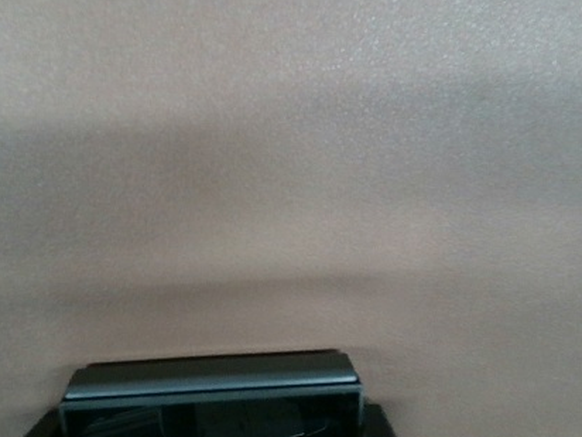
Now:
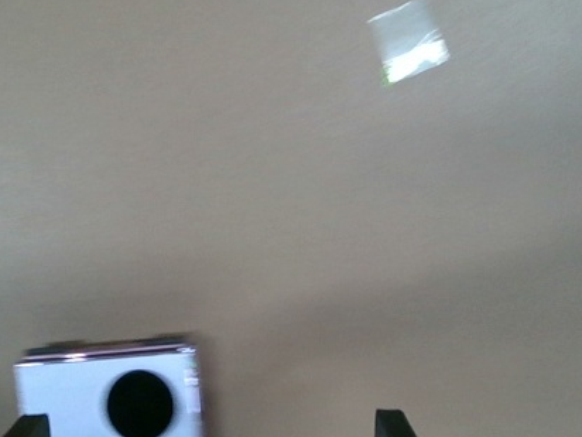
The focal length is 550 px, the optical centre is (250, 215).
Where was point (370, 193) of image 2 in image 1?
[298, 147]
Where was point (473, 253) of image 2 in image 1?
[447, 288]
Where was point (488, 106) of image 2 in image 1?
[538, 40]
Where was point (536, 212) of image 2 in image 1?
[564, 242]
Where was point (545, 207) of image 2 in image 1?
out of view
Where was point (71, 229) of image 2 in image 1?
out of view
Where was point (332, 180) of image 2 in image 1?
[235, 109]
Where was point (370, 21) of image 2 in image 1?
out of view
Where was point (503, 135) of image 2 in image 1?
[550, 97]
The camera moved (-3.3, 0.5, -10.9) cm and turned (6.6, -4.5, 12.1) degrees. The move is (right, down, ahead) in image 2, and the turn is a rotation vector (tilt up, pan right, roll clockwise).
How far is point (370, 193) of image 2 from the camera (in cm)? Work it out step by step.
Match in image 1: (298, 147)
Lens distortion: small
Corrected for the turn = (298, 147) rotated by (-6.6, 4.5, -12.1) degrees = (332, 197)
Disparity in x = 332 - 370 = -38 px
Pixels from centre = 332 - 250 = 82 px
Depth = (focal length * move right - pixels from centre * move ahead) / disparity = (550 * (-3.3) - 82 * (-10.9)) / (-38) = (-1815 - (-893.8)) / (-38) = -921.2 / (-38) = 24.2 cm
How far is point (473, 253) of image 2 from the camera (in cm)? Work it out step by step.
Match in image 1: (447, 288)
Lens distortion: small
Corrected for the turn = (447, 288) rotated by (-6.6, 4.5, -12.1) degrees = (520, 307)
Disparity in y = 307 - 253 = 54 px
Pixels from centre = 307 - 215 = 92 px
Depth = (focal length * move down - pixels from centre * move ahead) / disparity = (550 * 0.5 - 92 * (-10.9)) / 54 = (275 - (-1002.8)) / 54 = 1277.8 / 54 = 23.7 cm
